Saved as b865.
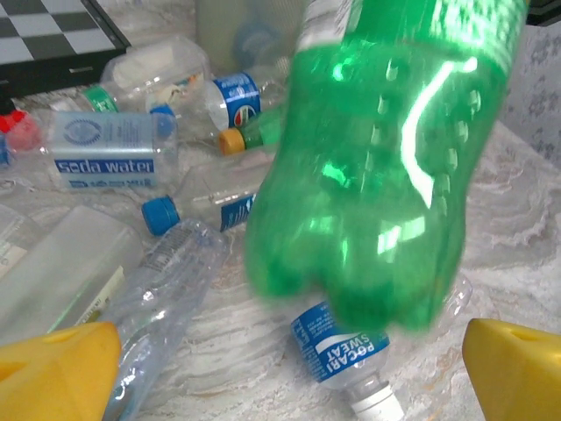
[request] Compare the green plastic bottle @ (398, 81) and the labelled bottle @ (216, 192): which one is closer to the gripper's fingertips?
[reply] green plastic bottle
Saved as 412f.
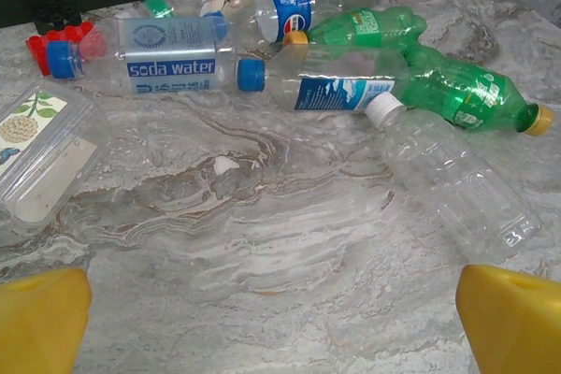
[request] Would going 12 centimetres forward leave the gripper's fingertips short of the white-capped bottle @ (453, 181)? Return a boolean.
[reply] true
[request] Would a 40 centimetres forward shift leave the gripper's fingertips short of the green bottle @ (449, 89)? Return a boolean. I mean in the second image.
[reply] false
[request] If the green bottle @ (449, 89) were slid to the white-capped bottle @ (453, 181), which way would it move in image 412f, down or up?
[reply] down
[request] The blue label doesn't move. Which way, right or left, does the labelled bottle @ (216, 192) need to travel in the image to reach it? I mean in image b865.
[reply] right
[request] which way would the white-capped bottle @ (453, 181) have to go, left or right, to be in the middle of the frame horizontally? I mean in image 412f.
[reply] left
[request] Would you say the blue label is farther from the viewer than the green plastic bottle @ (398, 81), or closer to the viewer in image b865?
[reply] farther
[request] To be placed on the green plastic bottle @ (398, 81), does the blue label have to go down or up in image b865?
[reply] up
